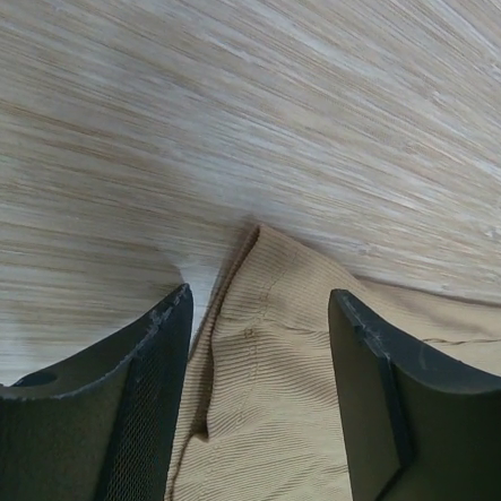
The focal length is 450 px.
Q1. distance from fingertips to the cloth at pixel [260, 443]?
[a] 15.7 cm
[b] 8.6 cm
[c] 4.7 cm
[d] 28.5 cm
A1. [b]

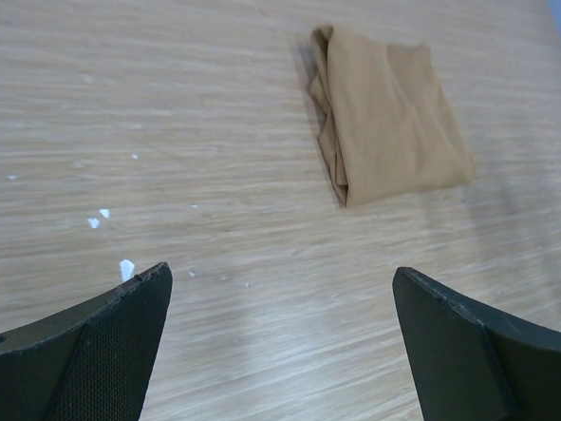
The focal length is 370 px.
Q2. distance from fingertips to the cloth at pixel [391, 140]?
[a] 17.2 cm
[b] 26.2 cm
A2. [b]

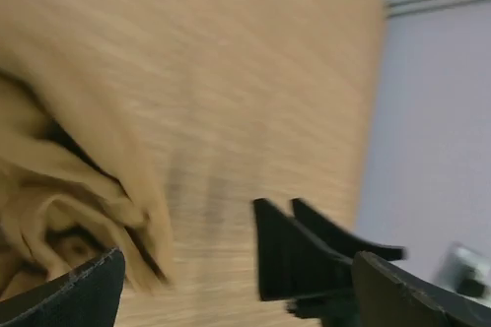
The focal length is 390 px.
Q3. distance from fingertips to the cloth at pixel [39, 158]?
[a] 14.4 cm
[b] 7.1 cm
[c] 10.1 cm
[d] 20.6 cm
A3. [d]

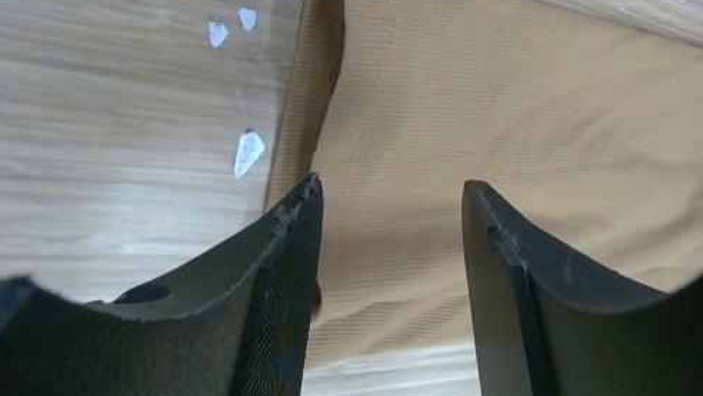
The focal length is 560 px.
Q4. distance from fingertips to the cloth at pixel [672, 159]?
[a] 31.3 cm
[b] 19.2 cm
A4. [b]

